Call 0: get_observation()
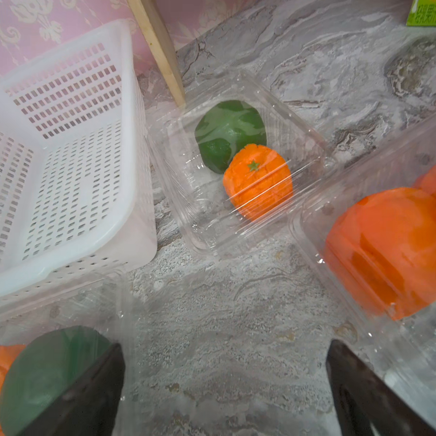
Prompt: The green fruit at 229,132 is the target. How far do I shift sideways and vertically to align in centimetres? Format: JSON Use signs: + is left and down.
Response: {"left_cm": -0.3, "down_cm": -4.8}

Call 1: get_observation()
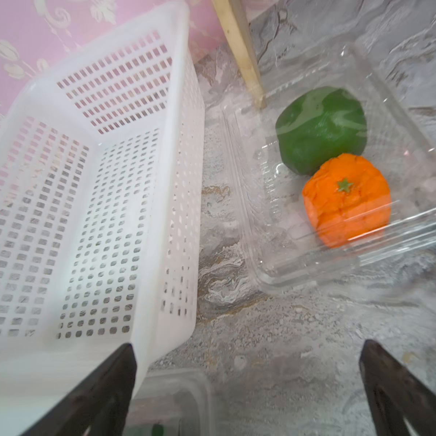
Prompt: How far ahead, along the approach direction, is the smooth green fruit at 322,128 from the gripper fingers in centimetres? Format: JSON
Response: {"value_cm": 13.5}

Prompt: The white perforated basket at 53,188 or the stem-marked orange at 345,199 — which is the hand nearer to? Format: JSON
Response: {"value": "stem-marked orange"}

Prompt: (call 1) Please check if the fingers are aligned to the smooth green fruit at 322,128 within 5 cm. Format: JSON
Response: {"value": false}

